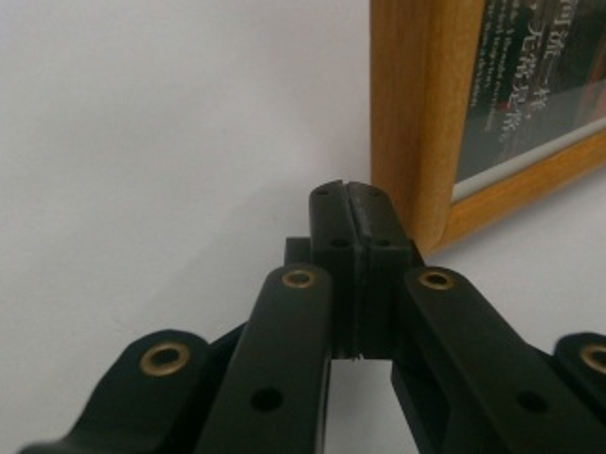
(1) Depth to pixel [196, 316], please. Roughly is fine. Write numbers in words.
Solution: eleven centimetres
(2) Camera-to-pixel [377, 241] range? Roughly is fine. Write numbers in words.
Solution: eight centimetres
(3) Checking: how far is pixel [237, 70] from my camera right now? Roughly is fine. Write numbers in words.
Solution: fifteen centimetres
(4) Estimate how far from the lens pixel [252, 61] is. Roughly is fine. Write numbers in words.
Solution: sixteen centimetres
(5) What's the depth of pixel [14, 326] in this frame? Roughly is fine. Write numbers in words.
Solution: eleven centimetres
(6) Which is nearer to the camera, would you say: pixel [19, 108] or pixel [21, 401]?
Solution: pixel [21, 401]
